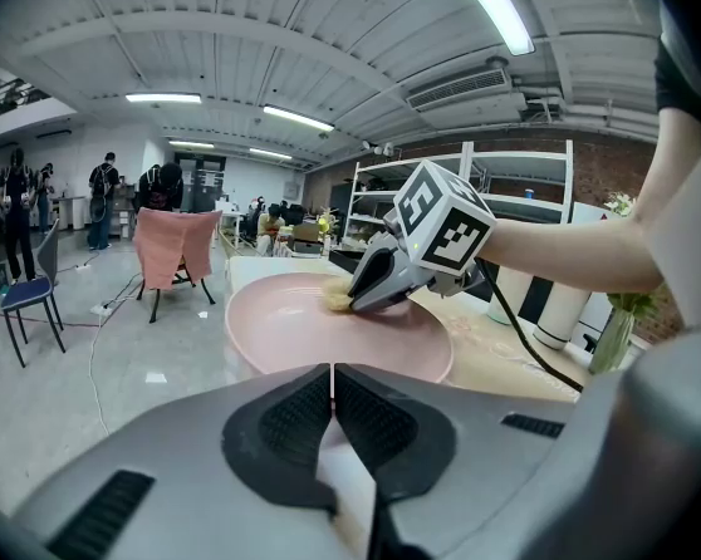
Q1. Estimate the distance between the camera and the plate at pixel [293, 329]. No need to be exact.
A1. 0.2 m

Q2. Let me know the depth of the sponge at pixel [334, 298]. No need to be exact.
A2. 0.3 m

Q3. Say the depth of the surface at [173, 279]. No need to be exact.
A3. 1.1 m

